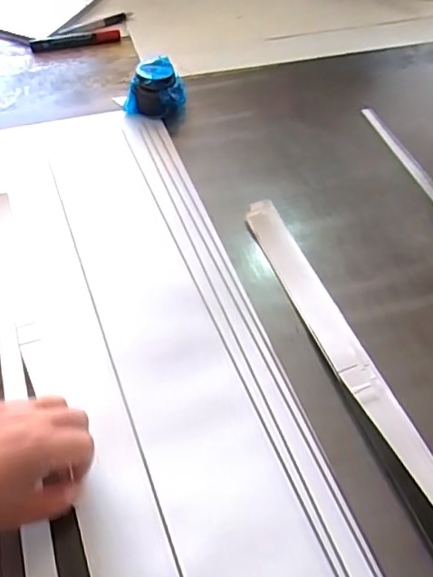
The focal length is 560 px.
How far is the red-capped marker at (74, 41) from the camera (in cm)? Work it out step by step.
Edge pixels: (29, 47), (121, 34)
Physical span across the line of sight ≈ 14.1 cm
Apparent span = √((121 - 29)² + (47 - 34)²) = 93 px
Distance = focal length · physical span / apparent span = 560 · 14.1 / 93 = 84.9 cm
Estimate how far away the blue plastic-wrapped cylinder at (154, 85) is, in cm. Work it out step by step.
Edge pixels: (164, 56), (164, 122)
Physical span across the line of sight ≈ 8.4 cm
Apparent span = 122 - 56 = 66 px
Distance = focal length · physical span / apparent span = 560 · 8.4 / 66 = 71.3 cm
